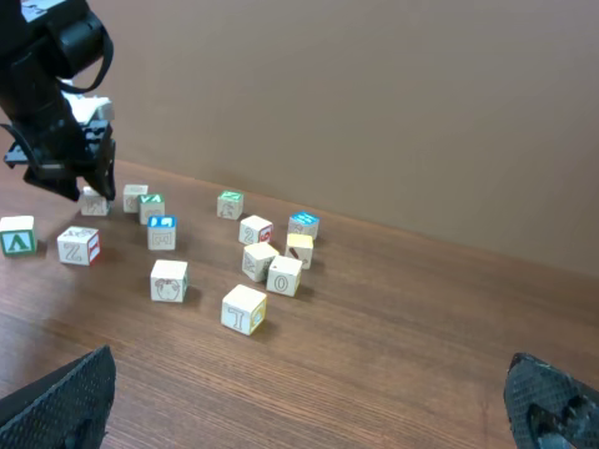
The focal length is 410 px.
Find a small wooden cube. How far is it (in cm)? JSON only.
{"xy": [16, 226], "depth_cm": 41.9}
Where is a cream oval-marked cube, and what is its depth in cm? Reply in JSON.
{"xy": [243, 311], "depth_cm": 35.6}
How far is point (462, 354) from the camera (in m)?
0.383
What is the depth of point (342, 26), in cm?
54.1
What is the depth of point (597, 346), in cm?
42.6
